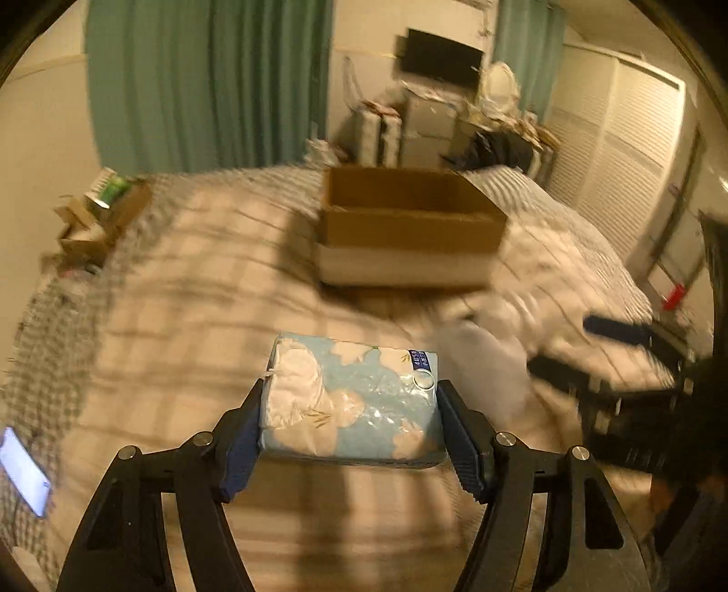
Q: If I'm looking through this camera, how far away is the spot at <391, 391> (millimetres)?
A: 103 mm
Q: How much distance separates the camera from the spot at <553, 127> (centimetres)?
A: 182.3 cm
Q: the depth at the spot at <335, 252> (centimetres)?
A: 29.1 cm
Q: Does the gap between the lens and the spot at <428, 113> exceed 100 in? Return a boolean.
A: false
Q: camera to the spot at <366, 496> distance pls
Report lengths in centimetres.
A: 13.4 cm
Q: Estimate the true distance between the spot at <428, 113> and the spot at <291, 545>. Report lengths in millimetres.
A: 2278 mm
